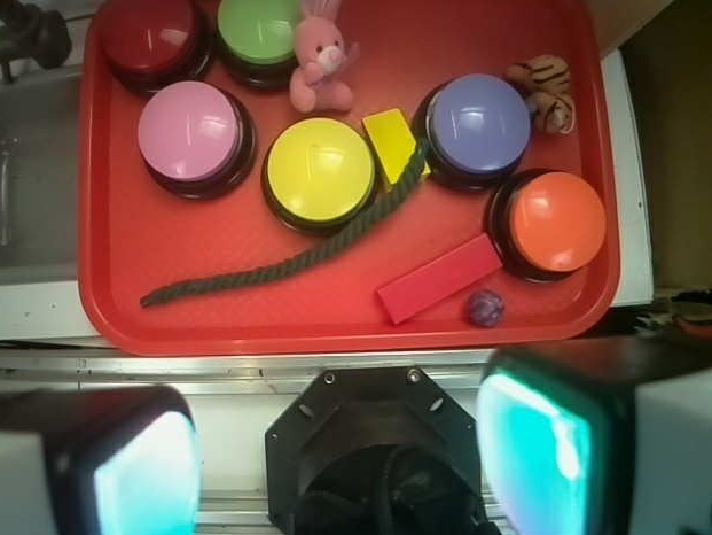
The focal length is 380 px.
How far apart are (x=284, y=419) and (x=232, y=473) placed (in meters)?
0.064

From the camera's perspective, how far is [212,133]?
0.254m

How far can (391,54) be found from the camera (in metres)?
0.302

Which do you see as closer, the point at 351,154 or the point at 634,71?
the point at 351,154

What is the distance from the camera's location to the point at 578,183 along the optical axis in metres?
0.278

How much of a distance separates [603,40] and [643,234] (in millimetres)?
166

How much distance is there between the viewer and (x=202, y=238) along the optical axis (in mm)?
286

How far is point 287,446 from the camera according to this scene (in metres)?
0.264

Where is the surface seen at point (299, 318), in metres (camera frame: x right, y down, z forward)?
(-0.043, 0.039, 0.288)

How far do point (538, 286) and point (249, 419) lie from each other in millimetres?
247

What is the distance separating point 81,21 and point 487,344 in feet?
1.405

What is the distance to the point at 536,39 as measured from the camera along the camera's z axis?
0.311 metres

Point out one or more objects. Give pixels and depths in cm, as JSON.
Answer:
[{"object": "green button", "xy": [261, 25], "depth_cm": 26.0}]

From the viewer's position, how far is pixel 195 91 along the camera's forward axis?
0.254 m

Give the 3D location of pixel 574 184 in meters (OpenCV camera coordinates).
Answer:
(0.161, -0.061, 0.277)

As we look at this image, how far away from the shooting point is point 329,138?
258mm
